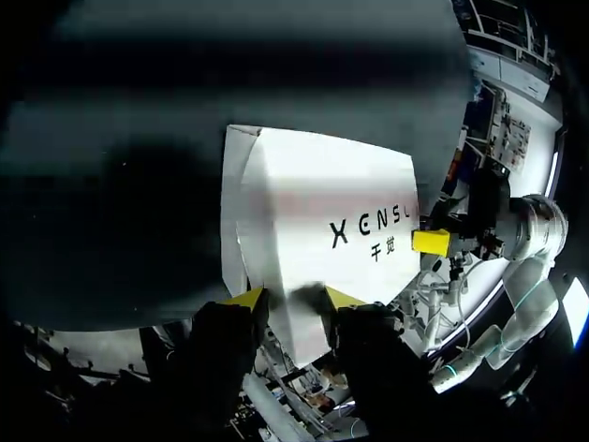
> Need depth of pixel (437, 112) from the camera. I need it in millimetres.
Approximately 265 mm.
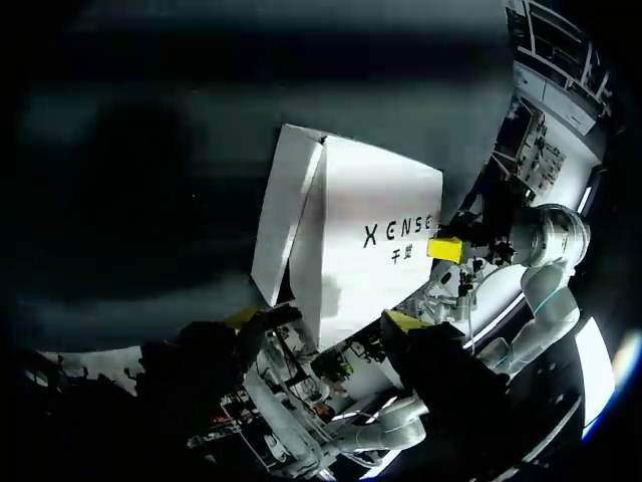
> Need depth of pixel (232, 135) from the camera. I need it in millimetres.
Approximately 105 mm.
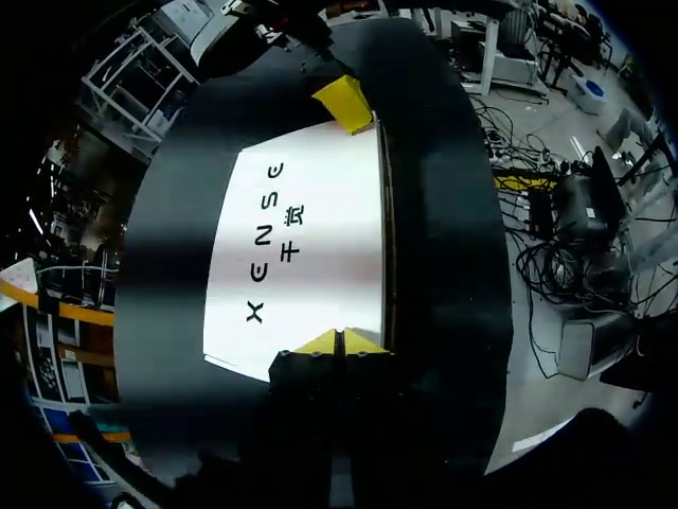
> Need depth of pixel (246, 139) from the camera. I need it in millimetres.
Approximately 255 mm.
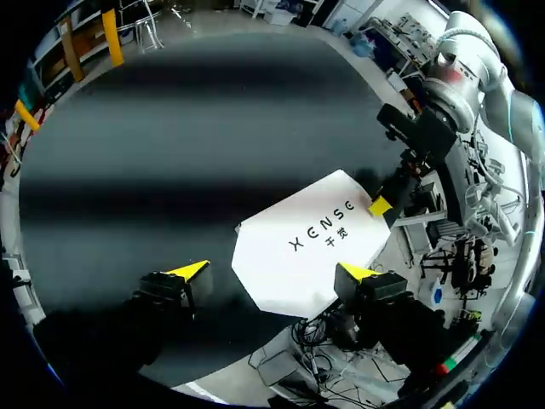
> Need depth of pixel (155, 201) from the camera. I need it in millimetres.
Approximately 217 mm.
